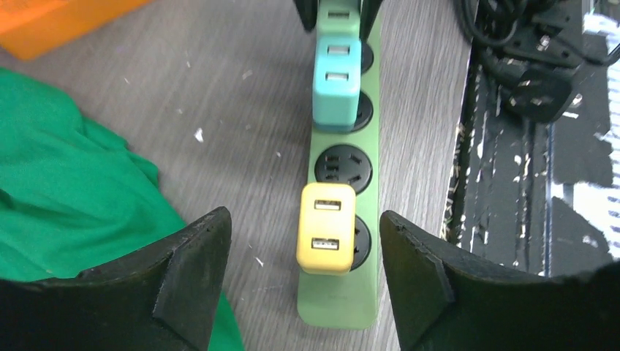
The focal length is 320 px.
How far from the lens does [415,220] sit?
22.3 cm

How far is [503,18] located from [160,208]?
303 millimetres

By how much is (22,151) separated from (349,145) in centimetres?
20.1

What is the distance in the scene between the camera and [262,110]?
0.249m

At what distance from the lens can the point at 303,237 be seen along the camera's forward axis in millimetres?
151

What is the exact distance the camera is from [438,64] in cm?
26.7

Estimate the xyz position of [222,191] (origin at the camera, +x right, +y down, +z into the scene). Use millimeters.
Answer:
(-63, 10, 227)

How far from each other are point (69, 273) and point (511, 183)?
0.293 m

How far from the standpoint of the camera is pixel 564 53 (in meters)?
0.262

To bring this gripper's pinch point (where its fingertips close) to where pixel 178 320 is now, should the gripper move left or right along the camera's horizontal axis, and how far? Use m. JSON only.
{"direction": "left", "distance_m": 0.035}

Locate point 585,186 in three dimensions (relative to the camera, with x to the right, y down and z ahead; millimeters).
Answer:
(203, 6, 230)

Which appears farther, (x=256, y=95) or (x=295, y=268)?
(x=256, y=95)

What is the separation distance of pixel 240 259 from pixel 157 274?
13.7 centimetres

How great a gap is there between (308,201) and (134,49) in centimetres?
22.2

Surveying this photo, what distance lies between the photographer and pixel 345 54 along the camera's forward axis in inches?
6.90

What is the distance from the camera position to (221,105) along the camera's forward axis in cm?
25.0

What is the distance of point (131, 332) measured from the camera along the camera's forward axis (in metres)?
0.067

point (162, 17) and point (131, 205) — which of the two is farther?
point (162, 17)

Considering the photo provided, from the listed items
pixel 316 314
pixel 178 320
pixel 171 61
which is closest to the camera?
pixel 178 320

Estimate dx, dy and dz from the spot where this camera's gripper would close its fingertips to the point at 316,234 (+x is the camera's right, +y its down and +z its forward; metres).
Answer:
(0.005, 0.009, 0.001)

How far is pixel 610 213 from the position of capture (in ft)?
0.733

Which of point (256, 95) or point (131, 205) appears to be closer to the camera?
point (131, 205)

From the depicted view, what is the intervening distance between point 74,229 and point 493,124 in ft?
0.980

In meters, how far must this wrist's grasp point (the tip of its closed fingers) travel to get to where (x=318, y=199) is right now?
0.012

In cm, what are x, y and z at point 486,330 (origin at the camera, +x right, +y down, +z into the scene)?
(3.4, 3.0, 6.1)

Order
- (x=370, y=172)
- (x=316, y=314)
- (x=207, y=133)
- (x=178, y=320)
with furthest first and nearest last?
(x=207, y=133) → (x=370, y=172) → (x=316, y=314) → (x=178, y=320)

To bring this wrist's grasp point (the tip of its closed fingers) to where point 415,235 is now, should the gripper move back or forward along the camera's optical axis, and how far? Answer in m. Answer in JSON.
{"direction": "back", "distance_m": 0.044}
